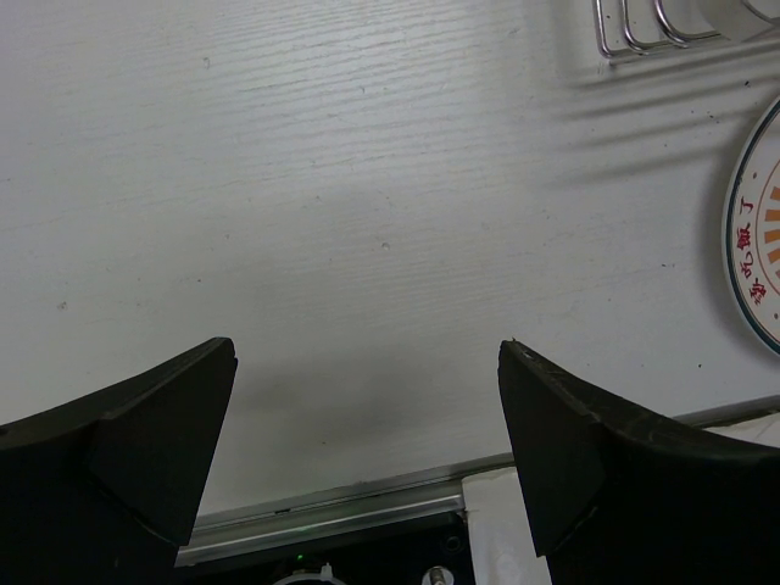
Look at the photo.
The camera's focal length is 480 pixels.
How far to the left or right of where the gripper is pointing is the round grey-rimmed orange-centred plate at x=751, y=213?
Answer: 20.6 cm to the right, roughly.
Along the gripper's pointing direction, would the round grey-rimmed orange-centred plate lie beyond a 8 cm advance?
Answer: Yes.
